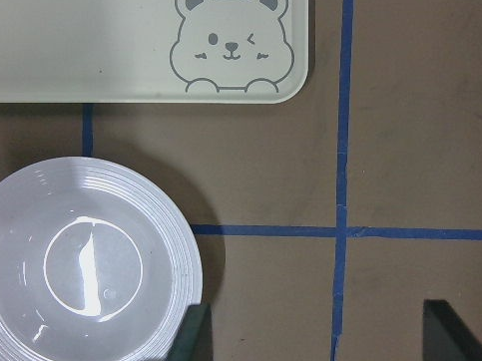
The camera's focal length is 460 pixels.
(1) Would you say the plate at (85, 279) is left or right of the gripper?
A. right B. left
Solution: B
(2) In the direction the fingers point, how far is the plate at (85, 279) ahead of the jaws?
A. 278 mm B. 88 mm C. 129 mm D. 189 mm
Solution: A
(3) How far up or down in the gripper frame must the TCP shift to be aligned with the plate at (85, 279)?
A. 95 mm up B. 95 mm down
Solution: B
